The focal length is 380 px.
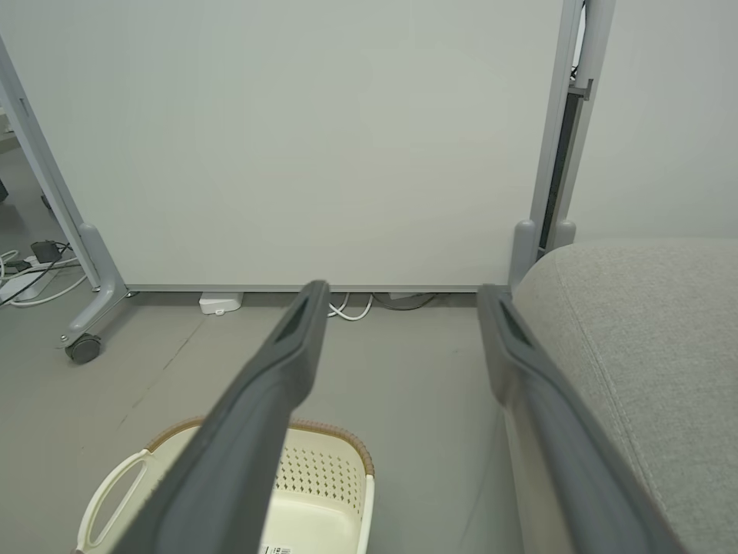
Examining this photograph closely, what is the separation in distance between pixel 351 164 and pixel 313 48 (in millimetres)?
200

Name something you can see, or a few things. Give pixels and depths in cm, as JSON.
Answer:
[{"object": "basket", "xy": [317, 468], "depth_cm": 51.7}, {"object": "grey seat", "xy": [686, 330], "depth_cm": 28.7}]

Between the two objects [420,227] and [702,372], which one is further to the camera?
[420,227]

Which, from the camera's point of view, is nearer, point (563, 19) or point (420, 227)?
point (563, 19)

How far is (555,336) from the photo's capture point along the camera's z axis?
36.1 cm

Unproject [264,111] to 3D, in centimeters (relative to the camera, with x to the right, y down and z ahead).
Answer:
(-18.8, -29.8, 68.9)

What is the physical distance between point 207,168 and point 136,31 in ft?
0.803

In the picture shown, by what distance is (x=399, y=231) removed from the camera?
0.788 m

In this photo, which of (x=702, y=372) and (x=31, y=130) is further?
(x=31, y=130)

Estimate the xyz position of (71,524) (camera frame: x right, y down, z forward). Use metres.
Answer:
(-0.439, 0.364, 0.566)

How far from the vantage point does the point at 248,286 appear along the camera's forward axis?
92.1 cm

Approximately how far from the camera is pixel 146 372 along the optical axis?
818 mm

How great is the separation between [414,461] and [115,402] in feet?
1.921

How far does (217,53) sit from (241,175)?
0.697 ft

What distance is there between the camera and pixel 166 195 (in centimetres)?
81.1

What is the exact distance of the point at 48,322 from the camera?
3.257 feet

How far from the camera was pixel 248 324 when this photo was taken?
3.026 feet

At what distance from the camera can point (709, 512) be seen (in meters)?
0.187
